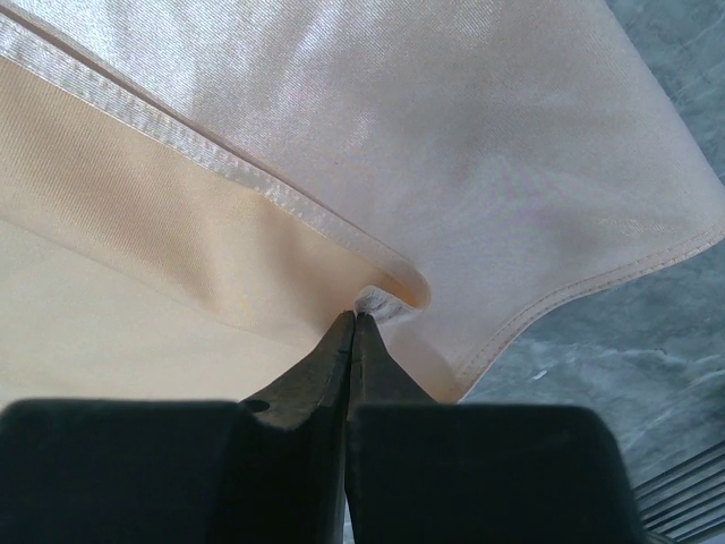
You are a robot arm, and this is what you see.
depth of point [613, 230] It's roughly 160 millimeters from the lens.
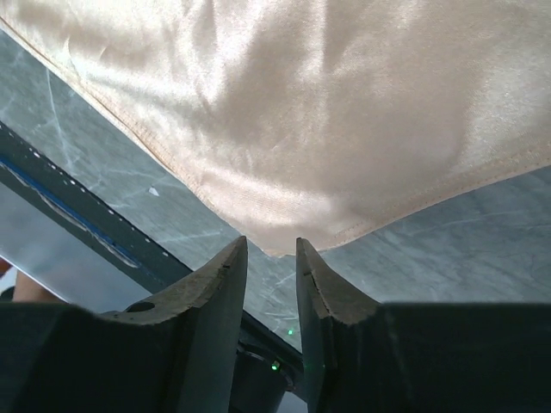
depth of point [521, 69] It's roughly 104 millimeters from the lens.
